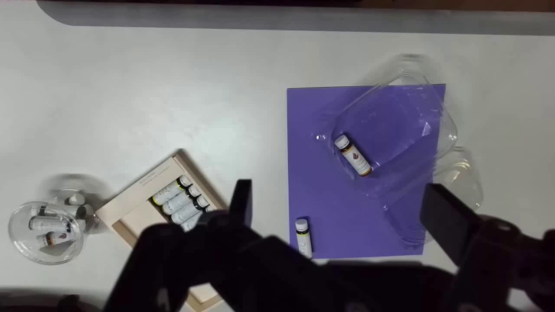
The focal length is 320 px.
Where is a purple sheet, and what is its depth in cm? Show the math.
Pixel: (299, 182)
Edge pixels: (287, 173), (432, 170)
Apparent size = sqrt((432 - 287)**2 + (173 - 170)**2) = 145 px
Actual size ~ 25.9 cm
Distance = focal length * actual size / apparent size = 320 * 25.9 / 145 = 57.2 cm
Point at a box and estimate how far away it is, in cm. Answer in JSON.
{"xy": [149, 182], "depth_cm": 54.0}
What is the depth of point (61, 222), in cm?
54.2
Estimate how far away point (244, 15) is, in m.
0.484
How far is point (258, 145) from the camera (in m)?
0.549
